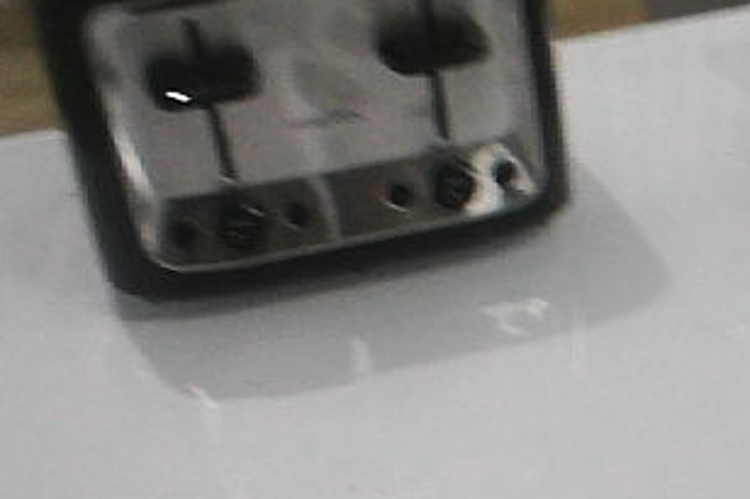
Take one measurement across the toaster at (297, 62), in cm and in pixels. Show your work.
Actual size: about 24.7 cm
Opposite edges: (54, 95), (549, 29)
Size in the image = sqrt((549 - 54)^2 + (95 - 29)^2) = 499 px
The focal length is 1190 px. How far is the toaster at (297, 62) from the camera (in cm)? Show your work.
Distance = focal length * actual size / size in the image = 1190 * 24.7 / 499 = 58.9 cm
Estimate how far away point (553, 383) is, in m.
0.57
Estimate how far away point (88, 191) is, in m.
0.61
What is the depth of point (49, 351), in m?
0.63
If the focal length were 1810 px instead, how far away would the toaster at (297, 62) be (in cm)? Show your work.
Distance = focal length * actual size / size in the image = 1810 * 24.7 / 499 = 89.6 cm
